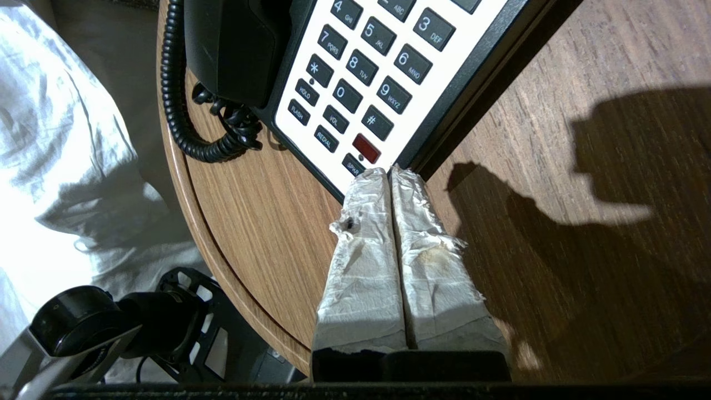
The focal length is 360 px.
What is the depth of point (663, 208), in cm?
13.6
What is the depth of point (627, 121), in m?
0.136
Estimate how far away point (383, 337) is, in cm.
6.9
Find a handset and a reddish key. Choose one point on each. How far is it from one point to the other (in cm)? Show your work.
Handset: pixel (233, 50), depth: about 16.7 cm
Reddish key: pixel (366, 148), depth: about 16.6 cm
Difference in the image plane: about 7.8 cm
Depth difference = 16.7 - 16.6 = 0.1 cm
Distance = sqrt(difference in the image plane^2 + depth difference^2) = sqrt(7.8^2 + 0.1^2) = 7.8 cm
